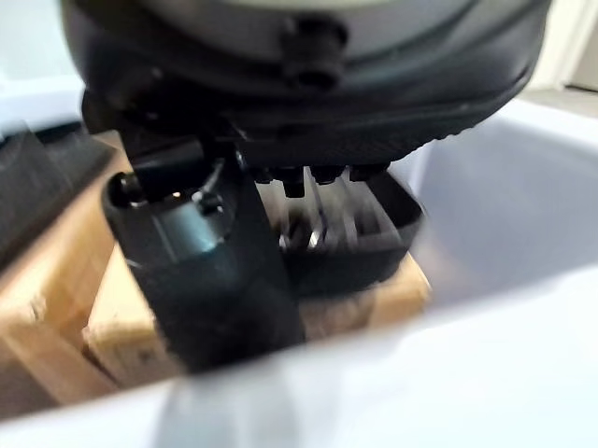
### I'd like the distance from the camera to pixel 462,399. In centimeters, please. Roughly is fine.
Roughly 8 centimeters from the viewpoint.

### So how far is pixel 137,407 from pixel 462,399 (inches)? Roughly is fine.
3 inches or so.

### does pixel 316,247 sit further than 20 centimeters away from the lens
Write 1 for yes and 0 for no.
0

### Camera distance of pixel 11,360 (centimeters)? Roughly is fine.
Somewhere near 11 centimeters.

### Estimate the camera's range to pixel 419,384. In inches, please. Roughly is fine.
Roughly 3 inches from the viewpoint.

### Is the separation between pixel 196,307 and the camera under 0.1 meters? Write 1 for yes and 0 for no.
1

